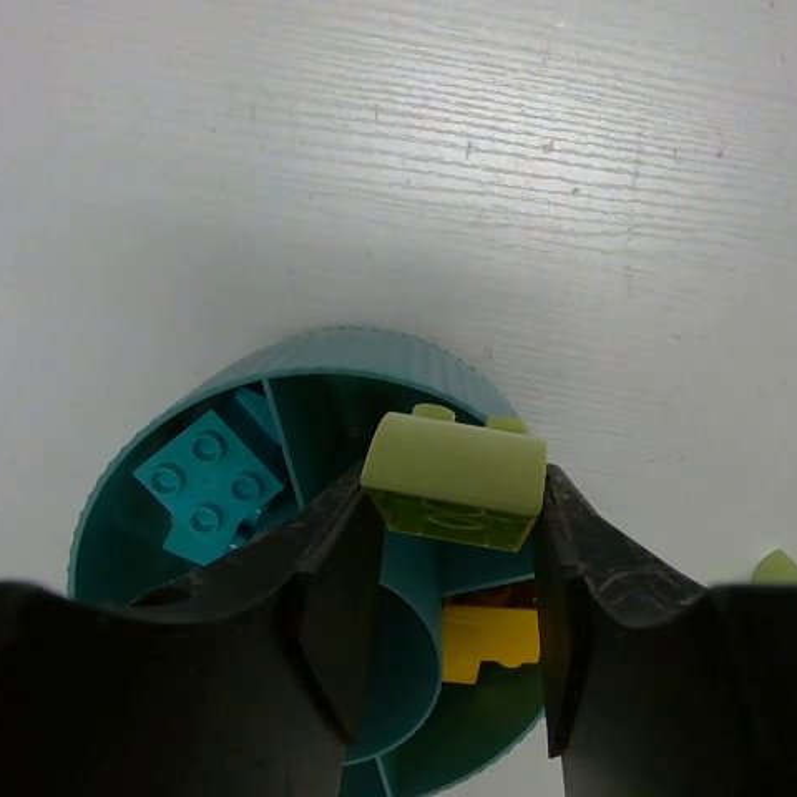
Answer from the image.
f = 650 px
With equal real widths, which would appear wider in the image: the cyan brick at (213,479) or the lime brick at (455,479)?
the lime brick
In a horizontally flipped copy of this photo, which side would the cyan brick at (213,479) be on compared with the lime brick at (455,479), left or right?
right
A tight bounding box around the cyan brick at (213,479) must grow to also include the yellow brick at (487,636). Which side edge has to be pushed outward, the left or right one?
right
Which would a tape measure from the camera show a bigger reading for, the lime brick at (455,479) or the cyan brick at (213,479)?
the cyan brick
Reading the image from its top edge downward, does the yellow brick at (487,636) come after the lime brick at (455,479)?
yes
